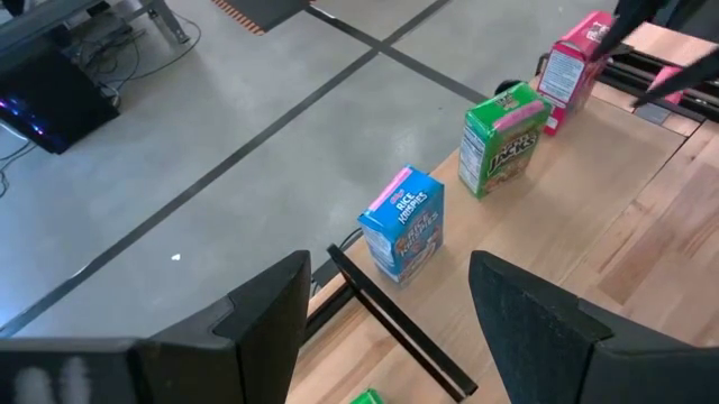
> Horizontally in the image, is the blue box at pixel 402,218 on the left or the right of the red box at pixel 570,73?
left
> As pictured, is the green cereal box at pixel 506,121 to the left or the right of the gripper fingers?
right
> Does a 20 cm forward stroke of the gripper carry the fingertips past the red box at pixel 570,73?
no
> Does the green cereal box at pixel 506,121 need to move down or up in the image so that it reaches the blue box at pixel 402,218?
down
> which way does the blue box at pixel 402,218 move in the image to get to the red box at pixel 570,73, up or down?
up
